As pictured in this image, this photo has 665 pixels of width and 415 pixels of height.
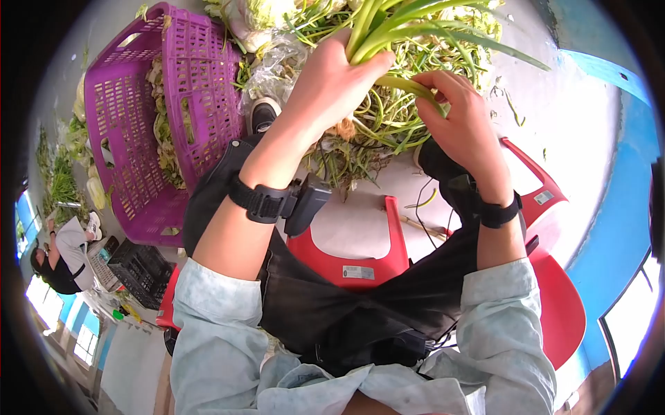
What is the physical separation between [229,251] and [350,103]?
0.179 metres

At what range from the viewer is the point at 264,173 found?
0.174m

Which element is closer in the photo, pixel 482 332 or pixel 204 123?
pixel 482 332

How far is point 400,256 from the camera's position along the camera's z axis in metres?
0.597

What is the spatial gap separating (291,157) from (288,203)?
0.184 feet

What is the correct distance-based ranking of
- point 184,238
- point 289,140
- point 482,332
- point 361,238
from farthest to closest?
point 361,238, point 184,238, point 482,332, point 289,140

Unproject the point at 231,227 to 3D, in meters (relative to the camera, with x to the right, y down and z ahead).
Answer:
(-0.101, 0.015, 0.179)

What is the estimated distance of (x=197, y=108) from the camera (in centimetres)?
36.9

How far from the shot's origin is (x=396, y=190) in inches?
32.91

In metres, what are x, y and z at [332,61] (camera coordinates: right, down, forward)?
(-0.008, -0.134, 0.155)

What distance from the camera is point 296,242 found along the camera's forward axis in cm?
60.4

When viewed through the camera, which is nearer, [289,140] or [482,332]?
[289,140]

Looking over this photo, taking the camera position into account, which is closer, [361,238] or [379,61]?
[379,61]

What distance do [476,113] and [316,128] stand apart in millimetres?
169

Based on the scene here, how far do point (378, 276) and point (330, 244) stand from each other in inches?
19.65

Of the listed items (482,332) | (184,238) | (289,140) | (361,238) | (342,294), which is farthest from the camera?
(361,238)

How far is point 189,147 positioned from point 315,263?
1.308ft

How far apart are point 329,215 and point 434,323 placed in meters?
0.623

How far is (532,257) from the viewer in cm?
47.4

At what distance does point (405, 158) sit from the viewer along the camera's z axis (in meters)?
0.761

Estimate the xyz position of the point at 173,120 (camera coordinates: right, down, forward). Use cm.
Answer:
(-31.8, -17.3, 28.4)

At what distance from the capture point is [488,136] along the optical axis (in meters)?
0.180

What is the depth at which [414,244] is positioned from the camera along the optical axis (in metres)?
0.886
